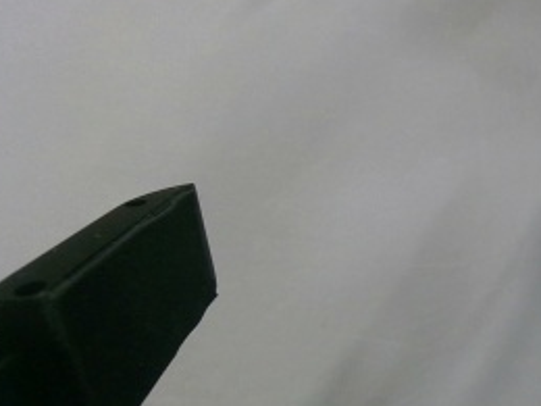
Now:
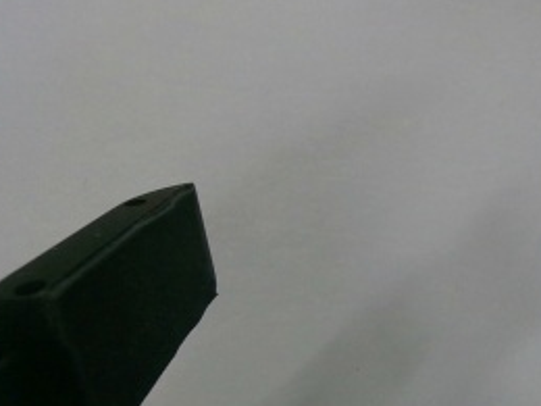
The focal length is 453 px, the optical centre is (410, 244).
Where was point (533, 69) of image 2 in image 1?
[359, 269]
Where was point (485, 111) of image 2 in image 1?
[311, 341]
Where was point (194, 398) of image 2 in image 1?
out of view
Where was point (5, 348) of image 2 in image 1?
on the gripper
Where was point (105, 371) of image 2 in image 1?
on the gripper
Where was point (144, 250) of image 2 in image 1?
on the gripper
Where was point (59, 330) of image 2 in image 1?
on the gripper
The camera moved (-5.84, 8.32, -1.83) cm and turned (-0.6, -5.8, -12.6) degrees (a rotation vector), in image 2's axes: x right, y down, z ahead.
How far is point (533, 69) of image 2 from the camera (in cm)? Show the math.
Same point in image 1: (359, 269)
Lens distortion: small
Corrected for the turn = (359, 269) rotated by (0.6, 5.8, 12.6) degrees = (401, 257)
Parallax in y = 257 - 69 = 188 px
Pixels from centre = 257 - 244 = 13 px
Depth = (focal length * move down - pixels from centre * move ahead) / parallax = (453 * 8.32 - 13 * (-1.83)) / 188 = (3768.96 - (-23.79)) / 188 = 3792.75 / 188 = 20.2 cm
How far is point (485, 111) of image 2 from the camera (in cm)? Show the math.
Same point in image 1: (311, 341)
Lens distortion: small
Corrected for the turn = (311, 341) rotated by (0.6, 5.8, 12.6) degrees = (340, 316)
Parallax in y = 316 - 111 = 205 px
Pixels from centre = 316 - 244 = 72 px
Depth = (focal length * move down - pixels from centre * move ahead) / parallax = (453 * 8.32 - 72 * (-1.83)) / 205 = (3768.96 - (-131.76)) / 205 = 3900.72 / 205 = 19.0 cm
